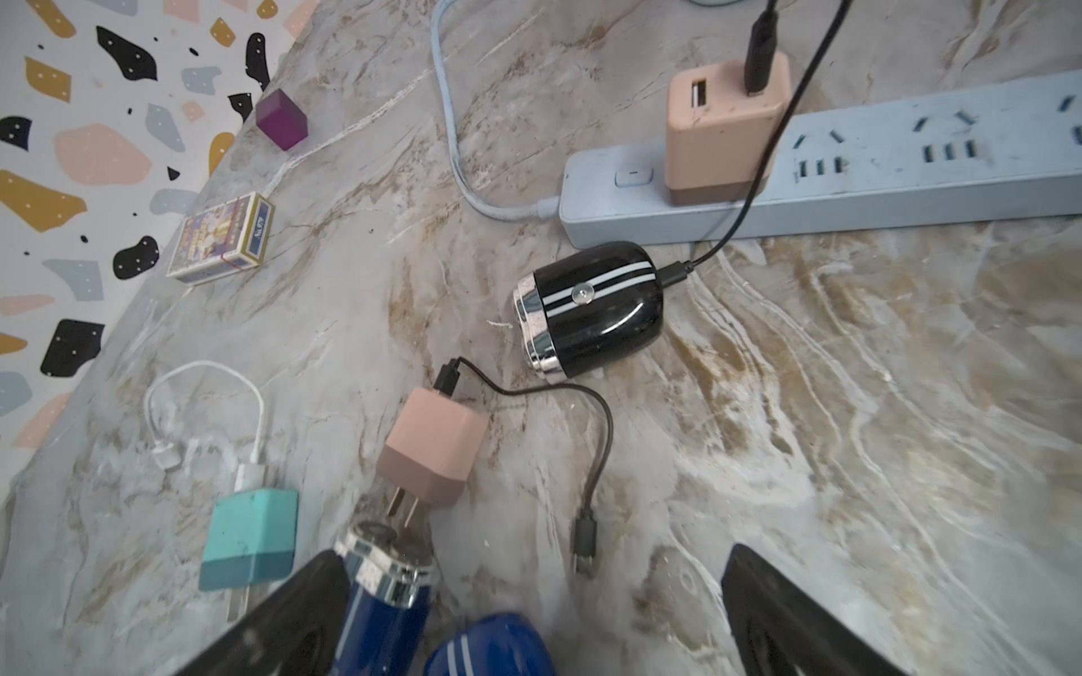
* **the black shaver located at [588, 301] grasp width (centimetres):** 7
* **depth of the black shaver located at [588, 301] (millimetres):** 171
